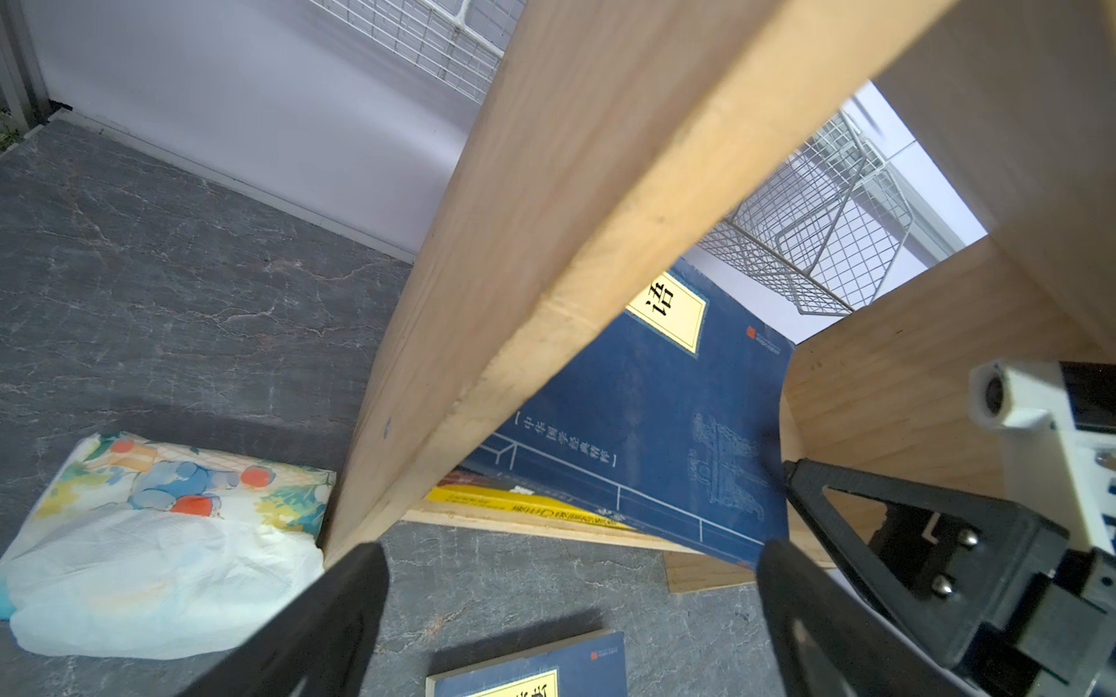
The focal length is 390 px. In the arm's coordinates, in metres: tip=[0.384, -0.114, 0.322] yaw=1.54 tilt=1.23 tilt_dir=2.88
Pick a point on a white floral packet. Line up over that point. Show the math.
White floral packet: pixel (150, 531)
Where the gripper would land: (333, 658)
Offset right in the picture ≈ -0.124 m
Offset up in the picture ≈ 0.047 m
Picture right, in the arm's axes = (cos(yaw), sin(yaw)) = (cos(1.54), sin(1.54)) = (0.031, 1.000)
Picture up, in the arm's axes = (-sin(yaw), cos(yaw)) = (-1.000, 0.031)
Move = offset right · picture right + offset up · picture up = -0.124 · (0.031, 1.000) + 0.047 · (-1.000, 0.031) = (-0.051, -0.123) m
Goal = tip + move = (0.384, -0.114) + (-0.051, -0.123) = (0.333, -0.237) m
Distance to move = √((-0.051)² + (-0.123)²) = 0.133 m
Lined up before moving (within 0.02 m)? 0.133 ≥ 0.02, so no
